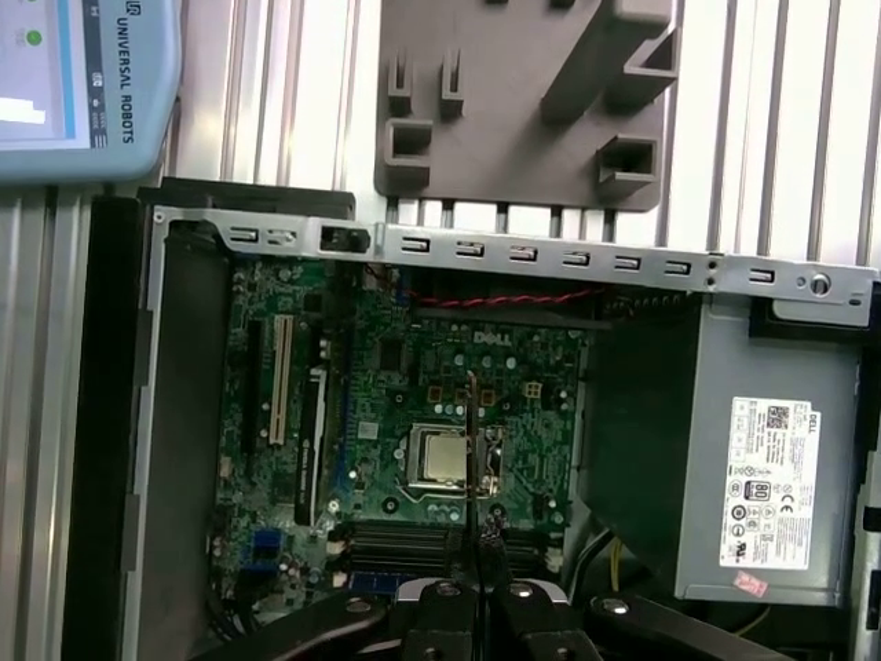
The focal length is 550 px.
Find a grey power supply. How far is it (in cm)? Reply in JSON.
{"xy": [771, 470], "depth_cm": 24.5}
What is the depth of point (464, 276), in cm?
24.2
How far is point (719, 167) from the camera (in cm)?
40.0
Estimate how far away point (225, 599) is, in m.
0.364
